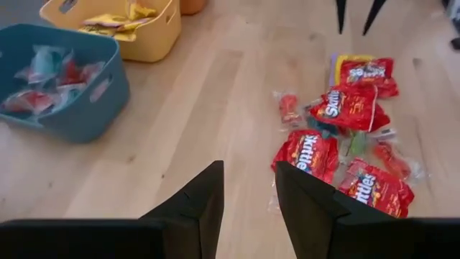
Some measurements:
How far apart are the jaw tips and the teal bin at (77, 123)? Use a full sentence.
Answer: Measured from the fingertips, the teal bin at (77, 123) is 10.1 inches away.
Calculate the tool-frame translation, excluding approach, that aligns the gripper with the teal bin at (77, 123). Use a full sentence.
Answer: The alignment correction needed for the teal bin at (77, 123) in gripper coordinates is 7.7 inches left and 1.1 inches down.
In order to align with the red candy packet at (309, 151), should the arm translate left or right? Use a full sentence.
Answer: With the gripper as reference, the red candy packet at (309, 151) sits to the right.
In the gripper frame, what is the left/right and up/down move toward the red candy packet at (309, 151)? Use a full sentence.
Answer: To line the gripper up with the red candy packet at (309, 151) in its own frame, it should move 3.1 inches right and 2.3 inches down.
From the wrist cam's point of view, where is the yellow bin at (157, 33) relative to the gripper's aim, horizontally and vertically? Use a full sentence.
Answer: Getting the TCP in line with the yellow bin at (157, 33) takes 5.1 inches left and 3.0 inches up.
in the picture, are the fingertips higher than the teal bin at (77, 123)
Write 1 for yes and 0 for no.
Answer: 0.
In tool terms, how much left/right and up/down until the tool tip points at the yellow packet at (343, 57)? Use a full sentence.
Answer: In its own frame, the gripper should go toward the yellow packet at (343, 57) by 6.9 inches right and 1.6 inches up.
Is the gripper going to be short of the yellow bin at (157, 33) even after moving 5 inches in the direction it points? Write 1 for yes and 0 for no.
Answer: 1
